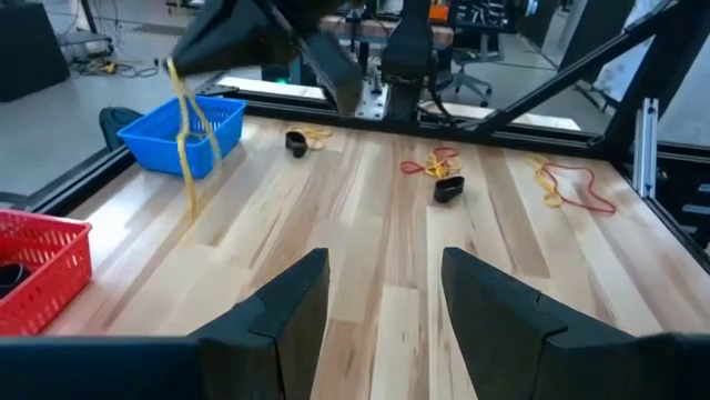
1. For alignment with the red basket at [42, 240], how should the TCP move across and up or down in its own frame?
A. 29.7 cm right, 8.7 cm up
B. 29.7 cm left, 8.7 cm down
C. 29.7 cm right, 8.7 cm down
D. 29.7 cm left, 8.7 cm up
B. 29.7 cm left, 8.7 cm down
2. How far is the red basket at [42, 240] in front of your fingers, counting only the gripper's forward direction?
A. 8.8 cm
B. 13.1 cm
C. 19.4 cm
C. 19.4 cm
